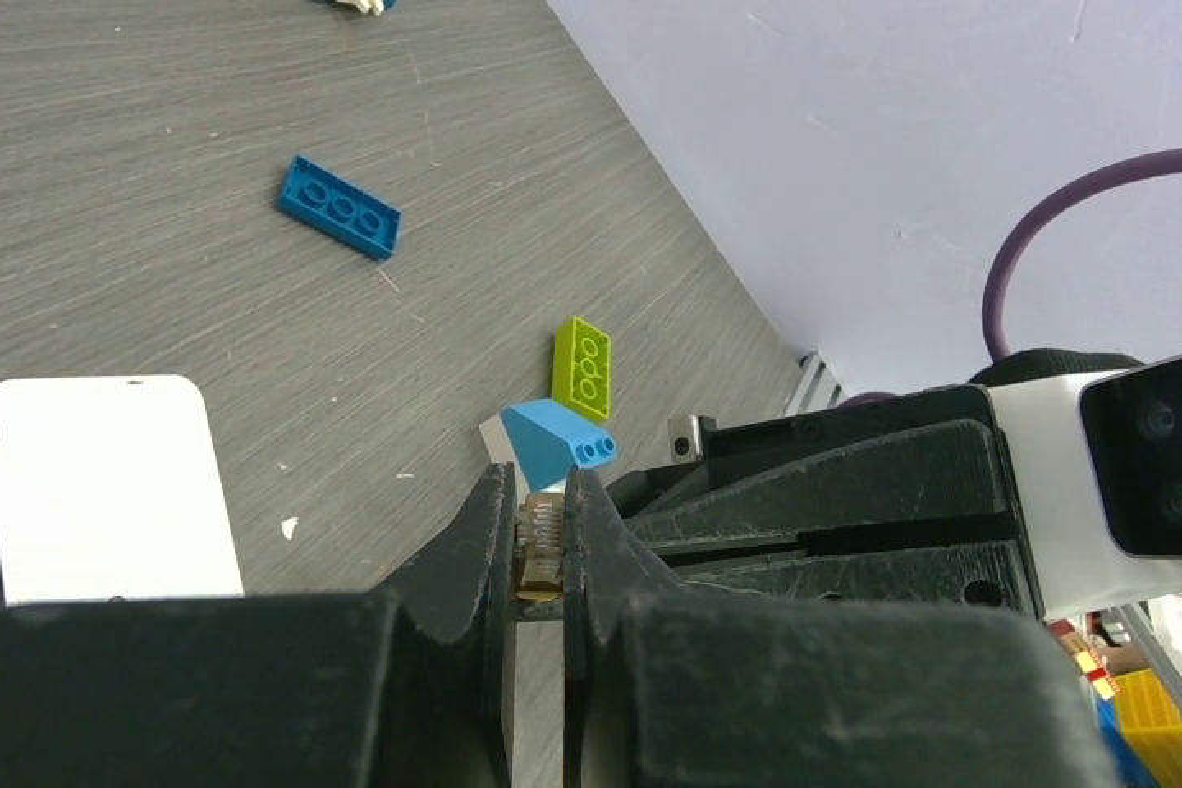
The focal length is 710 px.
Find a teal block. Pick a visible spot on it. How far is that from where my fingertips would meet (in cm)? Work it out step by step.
Where the fingertips would meet: pixel (536, 483), depth ≈ 14.9 cm
Teal block: pixel (560, 442), depth ≈ 35.4 cm
Forward = object depth - fingertip depth = 35.4 - 14.9 = 20.5 cm
Right of the fingertips ≈ 0.9 cm
Down from the fingertips ≈ 0.4 cm
Straight-line distance = √(forward² + right² + down²) = √(20.5² + 0.9² + 0.4²) = 20.5 cm
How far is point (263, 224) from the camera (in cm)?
35.3
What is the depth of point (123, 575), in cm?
23.3
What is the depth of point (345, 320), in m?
0.362
